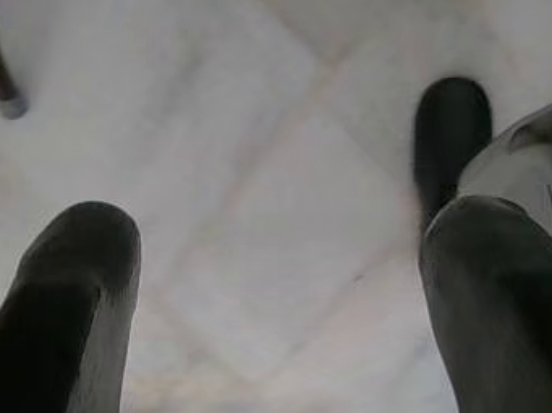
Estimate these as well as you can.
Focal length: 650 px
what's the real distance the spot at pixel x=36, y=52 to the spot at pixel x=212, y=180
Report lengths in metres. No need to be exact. 0.21 m.
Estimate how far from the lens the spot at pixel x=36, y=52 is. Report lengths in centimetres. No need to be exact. 60 cm.
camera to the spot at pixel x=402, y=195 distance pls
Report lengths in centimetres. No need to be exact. 61 cm.
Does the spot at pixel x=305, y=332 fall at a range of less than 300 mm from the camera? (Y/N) N.
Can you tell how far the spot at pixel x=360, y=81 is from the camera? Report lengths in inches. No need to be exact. 23 in.
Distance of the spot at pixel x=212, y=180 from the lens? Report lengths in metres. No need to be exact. 0.62 m.
